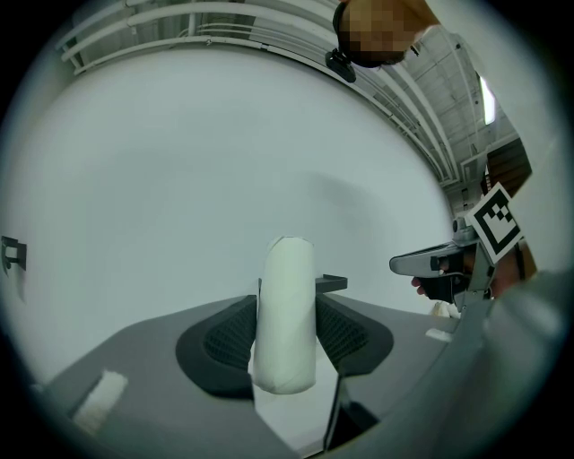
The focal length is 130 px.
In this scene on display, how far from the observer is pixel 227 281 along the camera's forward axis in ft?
0.839

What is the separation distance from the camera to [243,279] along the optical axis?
10.56 inches

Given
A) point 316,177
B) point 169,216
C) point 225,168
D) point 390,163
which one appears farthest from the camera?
point 390,163

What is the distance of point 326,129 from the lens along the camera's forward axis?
481 mm

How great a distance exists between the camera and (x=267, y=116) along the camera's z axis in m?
0.379

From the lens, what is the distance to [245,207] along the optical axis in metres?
0.295

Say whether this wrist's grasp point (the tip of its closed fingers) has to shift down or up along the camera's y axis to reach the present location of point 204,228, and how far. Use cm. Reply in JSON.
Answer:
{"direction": "up", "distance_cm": 5.5}

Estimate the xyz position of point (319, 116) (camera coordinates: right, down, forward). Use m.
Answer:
(0.145, -0.500, 0.493)

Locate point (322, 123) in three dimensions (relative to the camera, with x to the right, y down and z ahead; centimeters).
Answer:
(15.1, -45.3, 48.3)

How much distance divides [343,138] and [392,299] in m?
0.725

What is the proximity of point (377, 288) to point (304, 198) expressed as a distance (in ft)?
1.330

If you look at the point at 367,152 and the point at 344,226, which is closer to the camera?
the point at 344,226

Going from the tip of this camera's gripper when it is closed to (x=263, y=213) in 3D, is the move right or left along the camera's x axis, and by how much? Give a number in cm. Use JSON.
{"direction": "left", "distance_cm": 6.3}

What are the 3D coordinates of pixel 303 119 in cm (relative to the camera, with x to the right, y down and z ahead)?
(6.4, -42.8, 44.2)

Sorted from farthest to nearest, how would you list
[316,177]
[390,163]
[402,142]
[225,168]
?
[402,142], [390,163], [316,177], [225,168]

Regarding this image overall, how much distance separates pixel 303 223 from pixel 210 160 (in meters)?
0.282

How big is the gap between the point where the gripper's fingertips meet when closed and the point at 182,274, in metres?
0.249

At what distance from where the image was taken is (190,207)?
25.1 cm

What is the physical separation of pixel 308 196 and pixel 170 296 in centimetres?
40.1

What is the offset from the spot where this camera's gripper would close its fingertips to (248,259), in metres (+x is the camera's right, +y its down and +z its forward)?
(-0.090, 0.013, 0.169)

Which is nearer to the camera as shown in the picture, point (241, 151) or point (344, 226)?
point (241, 151)

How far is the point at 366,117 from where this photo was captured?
73.3 centimetres

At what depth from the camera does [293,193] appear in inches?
13.69

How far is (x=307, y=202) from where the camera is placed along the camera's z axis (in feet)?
1.176

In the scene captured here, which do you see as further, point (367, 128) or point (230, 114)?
point (367, 128)

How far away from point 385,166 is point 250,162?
0.727 metres

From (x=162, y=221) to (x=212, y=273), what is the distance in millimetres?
153
